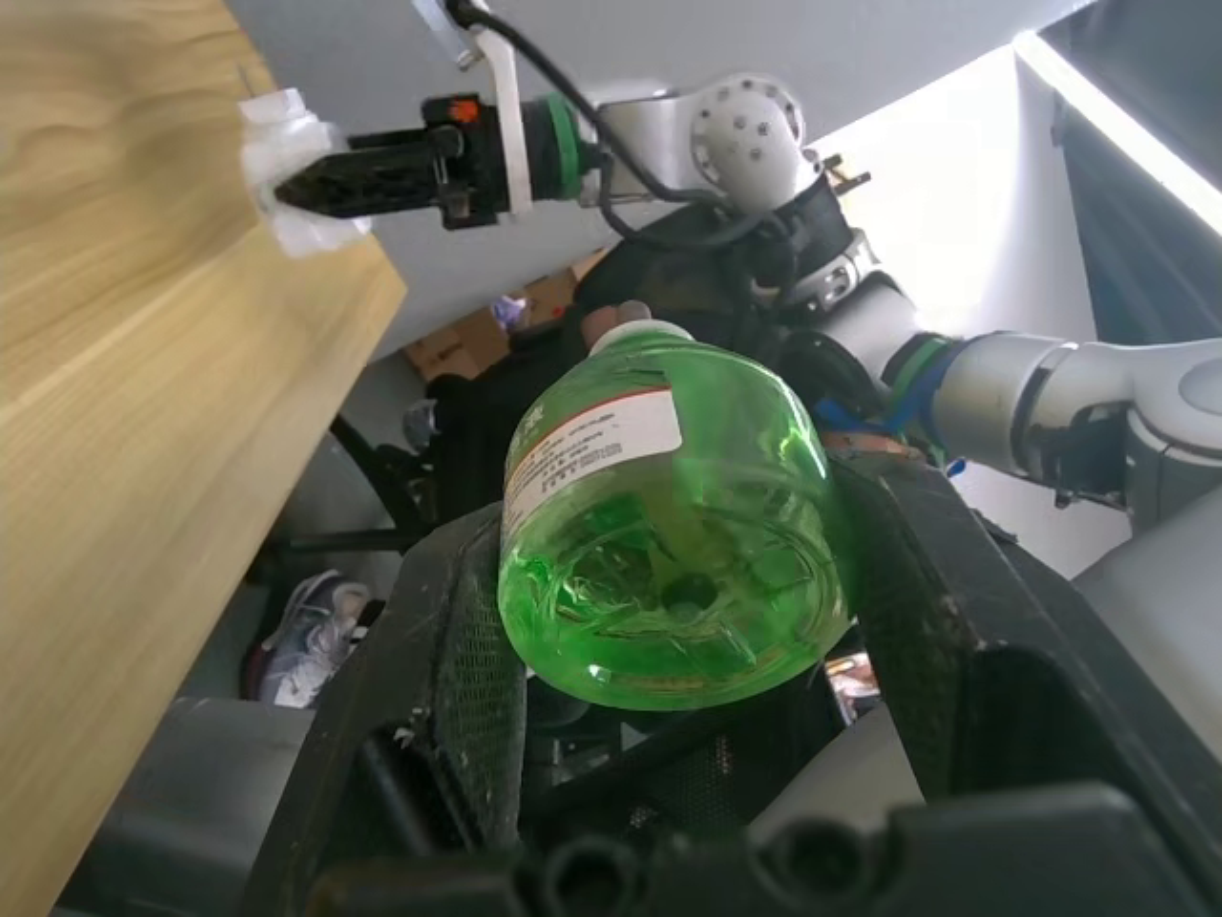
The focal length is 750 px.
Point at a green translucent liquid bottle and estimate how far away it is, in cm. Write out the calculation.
Location: (673, 574)
Opposite edges: (505, 515), (841, 515)
Size in pixels = 841 - 505 = 336 px
Actual size ≈ 3.8 cm
Distance from the camera = focal length * actual size / size in pixels = 750 * 3.8 / 336 = 8.5 cm
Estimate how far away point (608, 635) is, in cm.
9.3
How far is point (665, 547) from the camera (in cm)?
8.5
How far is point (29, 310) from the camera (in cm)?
22.0
